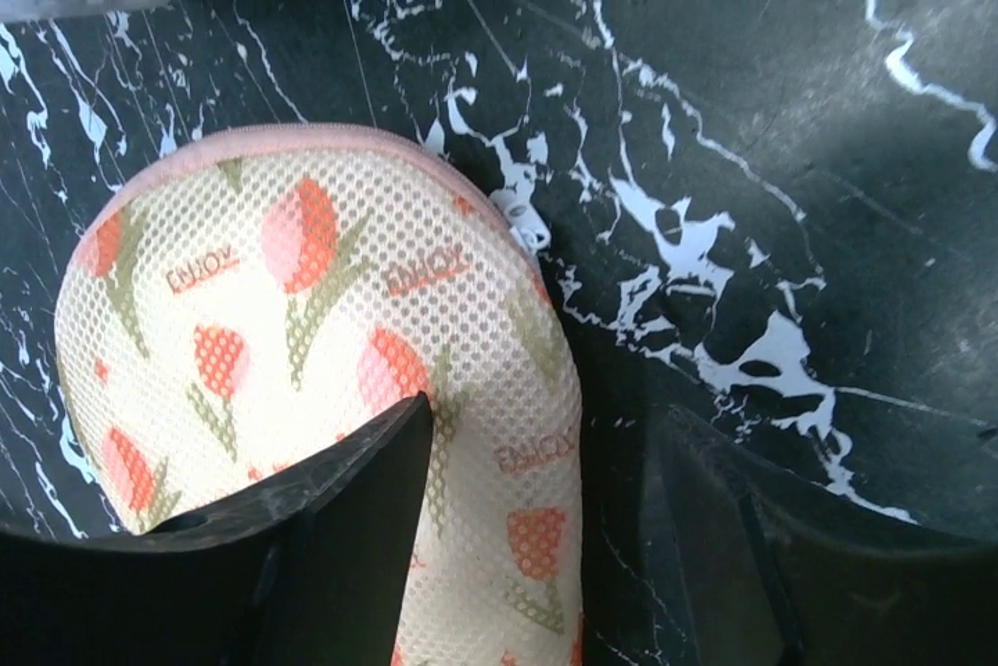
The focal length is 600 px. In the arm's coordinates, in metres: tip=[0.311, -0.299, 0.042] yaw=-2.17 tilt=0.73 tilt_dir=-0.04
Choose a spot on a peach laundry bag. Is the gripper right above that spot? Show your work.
Peach laundry bag: pixel (302, 280)
Spot straight below the gripper: (542, 414)
Error right in the picture ≈ -0.057 m
Error up in the picture ≈ 0.032 m
Picture right, in the arm's axes = (cos(yaw), sin(yaw)) = (cos(-2.17), sin(-2.17)) = (-0.564, -0.826)
Picture up, in the arm's axes = (-sin(yaw), cos(yaw)) = (0.826, -0.564)
Move = error right × picture right + error up × picture up = -0.057 × (-0.564, -0.826) + 0.032 × (0.826, -0.564) = (0.059, 0.029) m
Goal = tip + move = (0.311, -0.299) + (0.059, 0.029) = (0.370, -0.270) m
Length of the move = √(0.059² + 0.029²) = 0.066 m
Lined up (within 0.02 m)? 0.066 ≥ 0.02, so no
